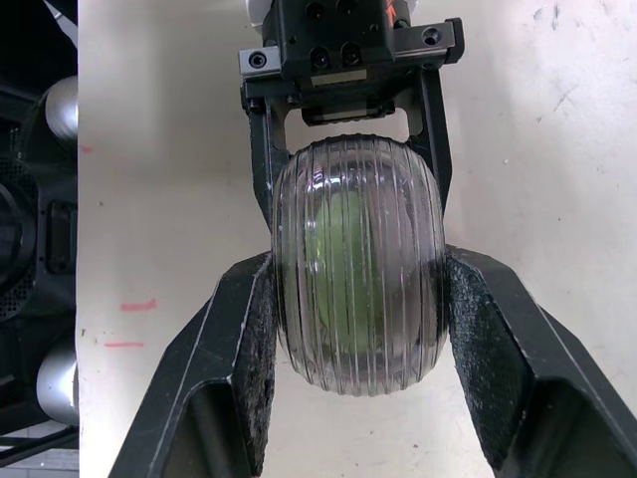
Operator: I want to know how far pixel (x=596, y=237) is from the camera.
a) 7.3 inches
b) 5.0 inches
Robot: a
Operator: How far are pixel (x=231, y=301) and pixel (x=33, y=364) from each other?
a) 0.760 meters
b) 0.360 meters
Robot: b
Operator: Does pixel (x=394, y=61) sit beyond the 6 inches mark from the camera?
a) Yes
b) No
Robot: b
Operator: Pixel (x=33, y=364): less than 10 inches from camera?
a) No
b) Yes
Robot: a
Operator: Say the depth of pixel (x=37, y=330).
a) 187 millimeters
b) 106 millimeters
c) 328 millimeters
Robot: c
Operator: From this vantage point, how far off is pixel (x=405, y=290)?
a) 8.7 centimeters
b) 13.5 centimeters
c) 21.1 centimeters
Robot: a
